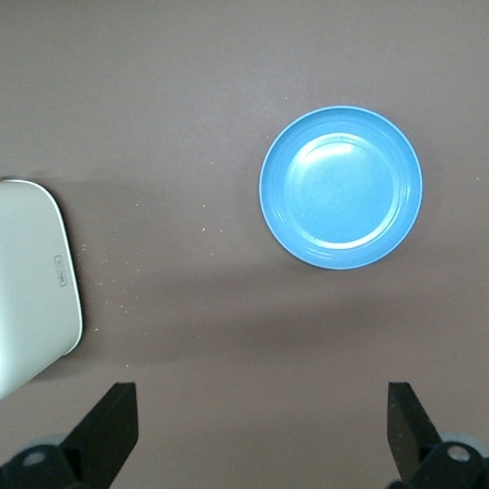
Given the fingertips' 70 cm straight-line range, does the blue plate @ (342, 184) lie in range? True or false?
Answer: true
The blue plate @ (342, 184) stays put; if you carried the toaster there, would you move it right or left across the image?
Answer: right
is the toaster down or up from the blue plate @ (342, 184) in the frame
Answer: down
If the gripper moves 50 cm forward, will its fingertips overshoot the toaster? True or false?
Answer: true
